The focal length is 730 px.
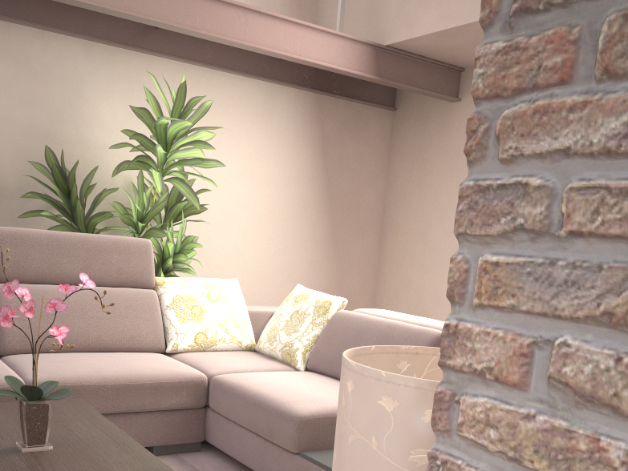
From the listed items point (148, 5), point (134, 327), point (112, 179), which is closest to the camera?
point (134, 327)

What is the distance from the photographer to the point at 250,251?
5.24m

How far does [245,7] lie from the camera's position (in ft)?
14.3

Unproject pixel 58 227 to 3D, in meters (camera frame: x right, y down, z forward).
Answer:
(-1.46, -0.03, 4.33)

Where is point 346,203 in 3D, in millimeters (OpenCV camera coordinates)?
(243, -231, 5666)

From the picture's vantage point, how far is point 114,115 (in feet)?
15.5

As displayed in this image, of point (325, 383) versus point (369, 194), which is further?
point (369, 194)

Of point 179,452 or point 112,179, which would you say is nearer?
point 179,452

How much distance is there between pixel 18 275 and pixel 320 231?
8.23ft

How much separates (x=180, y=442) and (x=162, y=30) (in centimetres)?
271

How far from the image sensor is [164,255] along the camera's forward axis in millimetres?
4331

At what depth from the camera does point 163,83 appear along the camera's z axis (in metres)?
4.89

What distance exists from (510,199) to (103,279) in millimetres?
3206

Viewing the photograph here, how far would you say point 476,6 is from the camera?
4.24 meters

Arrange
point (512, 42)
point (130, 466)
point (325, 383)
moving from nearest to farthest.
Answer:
point (512, 42) < point (130, 466) < point (325, 383)

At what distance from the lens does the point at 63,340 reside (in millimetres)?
3455

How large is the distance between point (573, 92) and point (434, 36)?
3.99 m

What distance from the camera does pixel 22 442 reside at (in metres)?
2.07

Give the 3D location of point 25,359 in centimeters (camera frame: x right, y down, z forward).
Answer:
(-127, 54, 321)

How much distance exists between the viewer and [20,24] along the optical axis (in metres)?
4.43

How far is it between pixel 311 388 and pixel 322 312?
70 centimetres

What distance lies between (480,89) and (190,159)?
11.1ft
